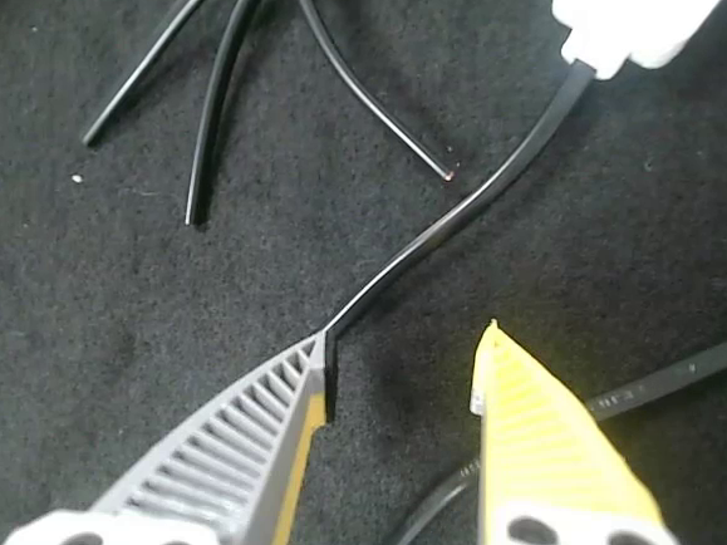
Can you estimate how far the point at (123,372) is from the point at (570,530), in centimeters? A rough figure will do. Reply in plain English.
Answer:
The actual distance between the point at (570,530) and the point at (123,372) is close to 11 cm.
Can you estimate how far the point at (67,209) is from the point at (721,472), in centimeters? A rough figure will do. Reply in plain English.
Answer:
The actual distance between the point at (721,472) and the point at (67,209) is close to 17 cm.
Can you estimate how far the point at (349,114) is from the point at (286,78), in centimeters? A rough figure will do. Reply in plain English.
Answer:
The actual distance between the point at (286,78) and the point at (349,114) is close to 2 cm.
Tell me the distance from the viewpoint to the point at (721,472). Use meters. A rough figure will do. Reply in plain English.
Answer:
The z-distance from the camera to the point at (721,472) is 0.12 m.
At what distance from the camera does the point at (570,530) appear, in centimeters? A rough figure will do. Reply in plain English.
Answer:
The depth of the point at (570,530) is 8 cm.
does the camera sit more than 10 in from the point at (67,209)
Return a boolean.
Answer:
False
